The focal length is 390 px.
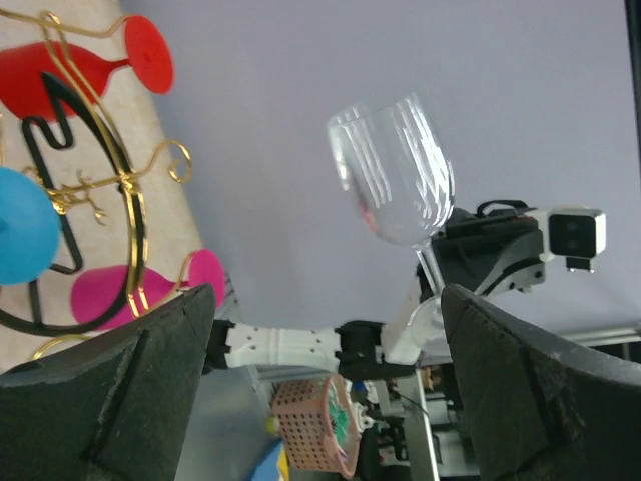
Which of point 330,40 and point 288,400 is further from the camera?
point 288,400

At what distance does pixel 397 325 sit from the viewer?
616 mm

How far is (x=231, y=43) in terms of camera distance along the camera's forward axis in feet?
2.732

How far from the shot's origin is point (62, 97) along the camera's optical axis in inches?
12.40

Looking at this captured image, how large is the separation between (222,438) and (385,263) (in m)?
0.517

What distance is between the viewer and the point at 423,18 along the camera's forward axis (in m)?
0.731

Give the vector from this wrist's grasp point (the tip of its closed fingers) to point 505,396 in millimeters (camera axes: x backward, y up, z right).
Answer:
(55, -19, 43)

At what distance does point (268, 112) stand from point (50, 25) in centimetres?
57.9

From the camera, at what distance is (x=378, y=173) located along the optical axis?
0.236 metres

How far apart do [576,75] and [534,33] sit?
108 millimetres

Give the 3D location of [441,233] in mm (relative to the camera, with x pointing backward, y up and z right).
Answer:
(-384, 7, 113)

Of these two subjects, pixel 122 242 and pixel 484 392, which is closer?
pixel 484 392

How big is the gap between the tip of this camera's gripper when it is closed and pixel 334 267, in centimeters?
78.8

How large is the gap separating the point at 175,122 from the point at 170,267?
0.347 meters

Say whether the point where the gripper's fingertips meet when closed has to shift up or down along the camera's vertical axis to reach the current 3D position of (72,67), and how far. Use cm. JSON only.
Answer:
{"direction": "up", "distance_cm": 16.0}

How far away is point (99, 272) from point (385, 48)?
0.643m

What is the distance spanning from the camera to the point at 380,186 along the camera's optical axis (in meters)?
0.237

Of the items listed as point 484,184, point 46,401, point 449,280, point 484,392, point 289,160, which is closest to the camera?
point 46,401

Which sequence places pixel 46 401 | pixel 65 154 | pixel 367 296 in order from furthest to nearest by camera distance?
1. pixel 367 296
2. pixel 65 154
3. pixel 46 401

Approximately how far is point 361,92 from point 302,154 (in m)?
0.181

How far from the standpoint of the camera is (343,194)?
2.891ft

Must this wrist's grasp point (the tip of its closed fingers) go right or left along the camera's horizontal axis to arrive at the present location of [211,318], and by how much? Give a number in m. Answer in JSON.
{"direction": "left", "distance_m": 0.044}

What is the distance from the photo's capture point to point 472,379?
116 mm

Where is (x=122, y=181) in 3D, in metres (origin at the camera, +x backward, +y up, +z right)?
(-0.321, 0.049, -0.168)

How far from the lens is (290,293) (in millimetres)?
983

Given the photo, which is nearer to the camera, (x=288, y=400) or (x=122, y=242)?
(x=122, y=242)

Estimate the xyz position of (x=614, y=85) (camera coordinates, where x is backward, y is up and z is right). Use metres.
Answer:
(-0.697, 0.280, 0.520)
